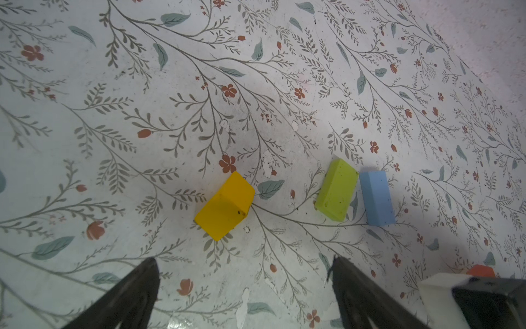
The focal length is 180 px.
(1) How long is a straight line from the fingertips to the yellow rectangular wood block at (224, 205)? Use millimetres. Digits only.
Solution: 63
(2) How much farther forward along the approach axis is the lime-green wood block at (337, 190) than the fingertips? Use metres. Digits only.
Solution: 0.107
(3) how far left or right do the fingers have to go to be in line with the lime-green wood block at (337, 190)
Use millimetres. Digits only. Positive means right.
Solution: 100
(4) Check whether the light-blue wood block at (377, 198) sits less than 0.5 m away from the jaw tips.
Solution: Yes
